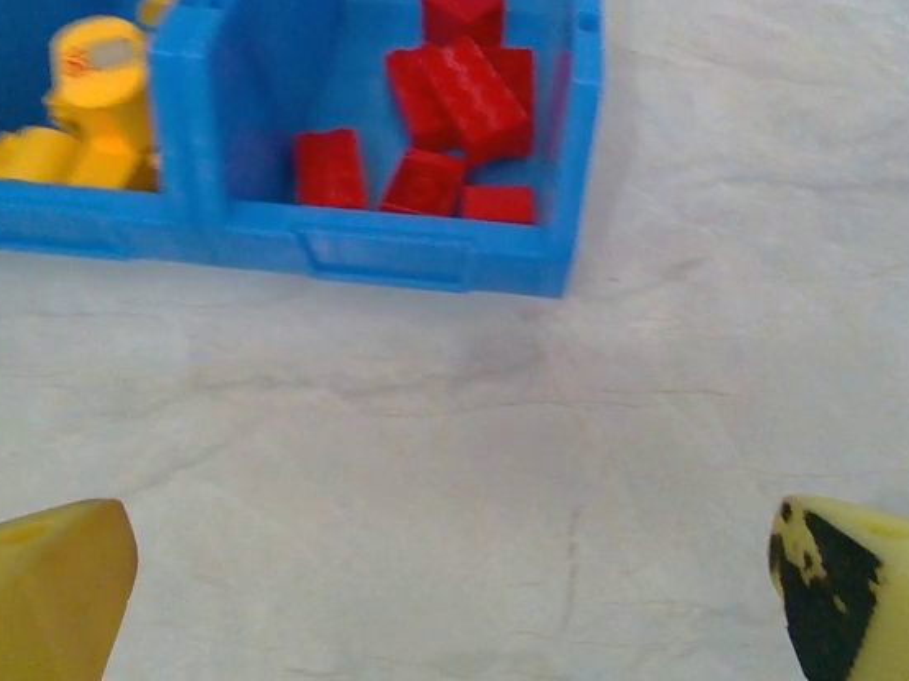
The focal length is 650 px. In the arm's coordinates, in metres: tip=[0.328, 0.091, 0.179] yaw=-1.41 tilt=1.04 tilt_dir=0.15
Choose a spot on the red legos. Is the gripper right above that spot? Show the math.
Red legos: pixel (448, 123)
Going straight down, the gripper lands at: (447, 640)
Error right in the picture ≈ 0.003 m
Error up in the picture ≈ 0.227 m
Picture right, in the arm's axes = (cos(yaw), sin(yaw)) = (cos(-1.41), sin(-1.41)) = (0.160, -0.987)
Picture up, in the arm's axes = (-sin(yaw), cos(yaw)) = (0.987, 0.160)
Move = error right · picture right + error up · picture up = 0.003 · (0.160, -0.987) + 0.227 · (0.987, 0.160) = (0.225, 0.033) m
Target = tip + move = (0.328, 0.091) + (0.225, 0.033) = (0.553, 0.124) m
Distance to move = √(0.225² + 0.033²) = 0.227 m
Lined up (within 0.02 m)? 0.227 ≥ 0.02, so no
